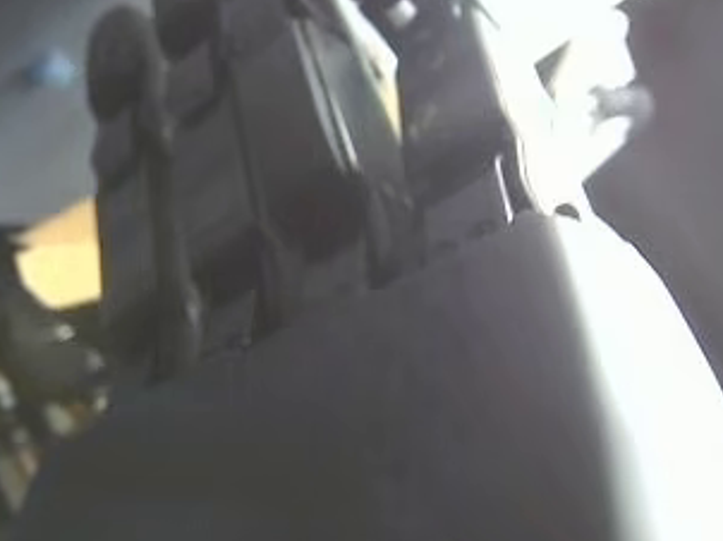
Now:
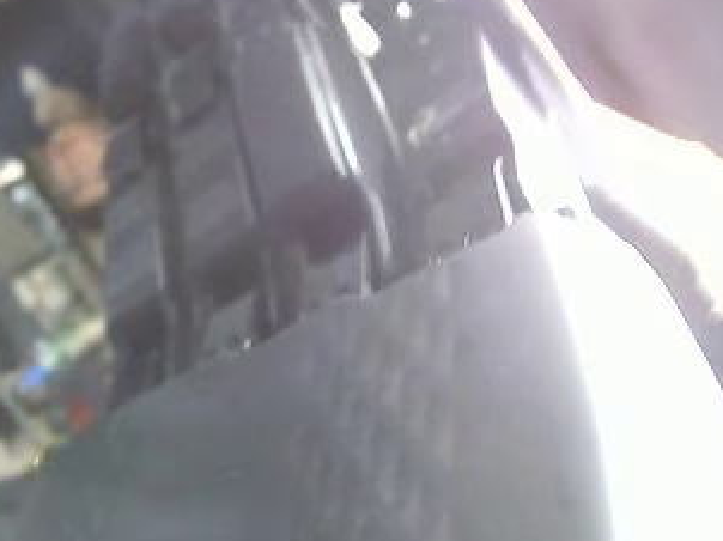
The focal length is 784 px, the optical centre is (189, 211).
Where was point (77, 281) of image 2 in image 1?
hidden
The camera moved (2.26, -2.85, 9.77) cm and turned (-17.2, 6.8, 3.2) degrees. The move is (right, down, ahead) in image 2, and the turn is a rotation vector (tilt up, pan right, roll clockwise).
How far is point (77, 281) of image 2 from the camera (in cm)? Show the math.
Same point in image 1: hidden, so can't triangulate
Depth ~ 233.0 cm
